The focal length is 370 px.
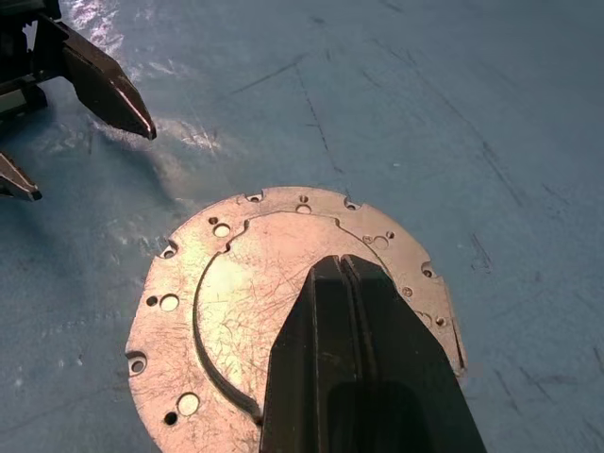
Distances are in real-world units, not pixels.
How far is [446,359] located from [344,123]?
0.561ft

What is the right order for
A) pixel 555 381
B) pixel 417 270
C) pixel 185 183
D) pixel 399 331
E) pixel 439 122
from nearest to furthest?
pixel 399 331, pixel 417 270, pixel 555 381, pixel 185 183, pixel 439 122

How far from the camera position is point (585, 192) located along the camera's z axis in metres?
0.198

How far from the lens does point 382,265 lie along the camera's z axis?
0.399ft

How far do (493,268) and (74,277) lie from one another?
0.180 metres

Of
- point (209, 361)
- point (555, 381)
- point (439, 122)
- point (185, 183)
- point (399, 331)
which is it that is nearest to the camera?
point (399, 331)

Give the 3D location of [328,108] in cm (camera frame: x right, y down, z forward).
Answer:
(1.8, -7.2, 21.9)

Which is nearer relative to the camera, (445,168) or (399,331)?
(399,331)

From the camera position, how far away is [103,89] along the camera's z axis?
169 millimetres

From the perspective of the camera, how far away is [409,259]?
0.124 metres

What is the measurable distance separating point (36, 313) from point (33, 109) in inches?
4.59

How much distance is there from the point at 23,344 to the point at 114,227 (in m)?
0.056

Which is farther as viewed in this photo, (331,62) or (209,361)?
(331,62)

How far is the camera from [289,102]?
0.716 feet

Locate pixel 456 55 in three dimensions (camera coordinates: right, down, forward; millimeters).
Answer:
(112, -123, 260)

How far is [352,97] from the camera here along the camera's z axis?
225mm

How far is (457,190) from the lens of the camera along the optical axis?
19.3 cm

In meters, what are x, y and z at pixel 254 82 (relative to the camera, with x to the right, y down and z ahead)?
(-0.026, -0.089, 0.225)

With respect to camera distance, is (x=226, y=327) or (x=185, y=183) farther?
(x=185, y=183)

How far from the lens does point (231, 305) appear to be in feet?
0.359

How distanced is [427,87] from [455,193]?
8.7cm

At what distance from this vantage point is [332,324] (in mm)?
69

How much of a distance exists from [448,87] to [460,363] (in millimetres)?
193
